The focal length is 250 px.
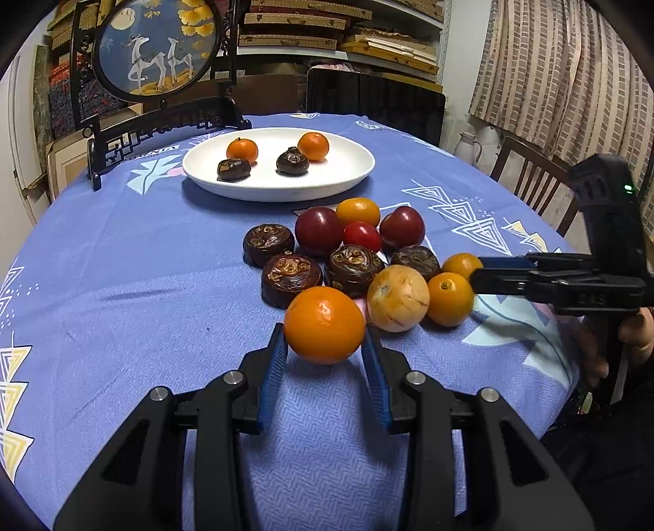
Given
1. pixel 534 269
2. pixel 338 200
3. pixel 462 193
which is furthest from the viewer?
pixel 462 193

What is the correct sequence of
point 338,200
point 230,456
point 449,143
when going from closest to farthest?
point 230,456 < point 338,200 < point 449,143

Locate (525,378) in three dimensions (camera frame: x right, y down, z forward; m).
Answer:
(0.134, 0.073, 0.115)

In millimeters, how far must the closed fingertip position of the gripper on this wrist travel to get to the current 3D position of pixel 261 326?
43

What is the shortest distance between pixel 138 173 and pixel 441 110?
1.787m

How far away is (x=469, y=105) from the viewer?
1211 mm

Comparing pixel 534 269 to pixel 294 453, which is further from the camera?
pixel 534 269

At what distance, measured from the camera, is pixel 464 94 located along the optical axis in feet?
3.939

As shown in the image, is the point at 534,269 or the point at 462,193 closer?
the point at 534,269

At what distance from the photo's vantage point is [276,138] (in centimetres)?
39.1

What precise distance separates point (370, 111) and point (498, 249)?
4.380ft

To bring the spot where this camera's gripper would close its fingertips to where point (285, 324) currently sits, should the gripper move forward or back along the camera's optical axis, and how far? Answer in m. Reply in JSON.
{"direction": "back", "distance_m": 0.020}

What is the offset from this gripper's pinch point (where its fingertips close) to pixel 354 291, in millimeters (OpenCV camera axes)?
(20, -20, 34)

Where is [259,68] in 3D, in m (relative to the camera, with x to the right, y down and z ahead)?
(-0.347, -1.082, 1.004)

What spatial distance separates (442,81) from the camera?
131.2cm

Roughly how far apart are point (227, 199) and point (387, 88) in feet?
4.661

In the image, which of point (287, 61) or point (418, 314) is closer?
point (418, 314)

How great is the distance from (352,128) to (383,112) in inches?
37.08

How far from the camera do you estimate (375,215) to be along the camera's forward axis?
21.5 centimetres

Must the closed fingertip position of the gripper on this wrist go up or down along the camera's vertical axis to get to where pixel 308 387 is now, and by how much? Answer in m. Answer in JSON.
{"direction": "down", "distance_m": 0.028}

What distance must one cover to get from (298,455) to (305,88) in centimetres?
145.9

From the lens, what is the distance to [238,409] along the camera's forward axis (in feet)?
0.212

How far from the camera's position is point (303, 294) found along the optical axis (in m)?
0.112

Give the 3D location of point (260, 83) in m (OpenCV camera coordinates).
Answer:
(-0.320, -0.945, 0.997)

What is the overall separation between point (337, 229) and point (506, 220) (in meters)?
0.294

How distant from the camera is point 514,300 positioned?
0.585ft

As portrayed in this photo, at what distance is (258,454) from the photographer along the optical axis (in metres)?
0.091
